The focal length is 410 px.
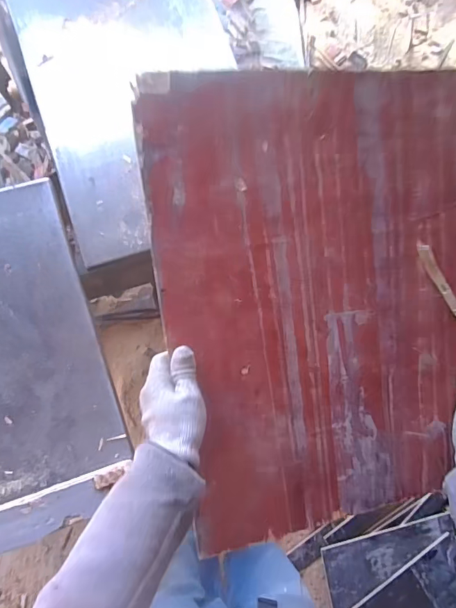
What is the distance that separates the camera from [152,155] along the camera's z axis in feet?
1.53

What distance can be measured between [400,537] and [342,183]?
1.33 meters

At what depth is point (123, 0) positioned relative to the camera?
0.85 meters

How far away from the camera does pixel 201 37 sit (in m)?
0.84

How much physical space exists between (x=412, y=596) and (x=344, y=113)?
1.51 metres

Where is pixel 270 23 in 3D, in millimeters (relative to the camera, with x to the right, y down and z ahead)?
(181, -1162, 1716)

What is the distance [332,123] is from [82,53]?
584 millimetres

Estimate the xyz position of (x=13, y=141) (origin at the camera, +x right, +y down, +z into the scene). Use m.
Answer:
(-0.660, -0.502, 1.341)

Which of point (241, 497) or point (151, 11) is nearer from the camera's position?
point (241, 497)

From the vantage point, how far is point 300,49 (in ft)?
5.64

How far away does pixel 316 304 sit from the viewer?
0.53 metres

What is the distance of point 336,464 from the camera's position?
0.57 metres

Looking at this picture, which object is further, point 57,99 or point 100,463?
point 57,99

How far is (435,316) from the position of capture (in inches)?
22.27

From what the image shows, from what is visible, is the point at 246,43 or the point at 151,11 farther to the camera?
the point at 246,43

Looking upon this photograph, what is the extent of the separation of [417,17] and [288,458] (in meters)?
2.01

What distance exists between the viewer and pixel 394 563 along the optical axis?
1291mm

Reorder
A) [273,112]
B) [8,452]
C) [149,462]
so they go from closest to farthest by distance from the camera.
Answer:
[149,462], [273,112], [8,452]

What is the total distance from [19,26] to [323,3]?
1424 millimetres

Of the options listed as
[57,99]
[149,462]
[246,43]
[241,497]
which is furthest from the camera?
[246,43]

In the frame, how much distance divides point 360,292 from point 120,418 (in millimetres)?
442

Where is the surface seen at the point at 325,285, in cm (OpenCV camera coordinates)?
(13.0, -2.4, 52.6)

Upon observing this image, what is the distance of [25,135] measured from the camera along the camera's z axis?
1.34 metres
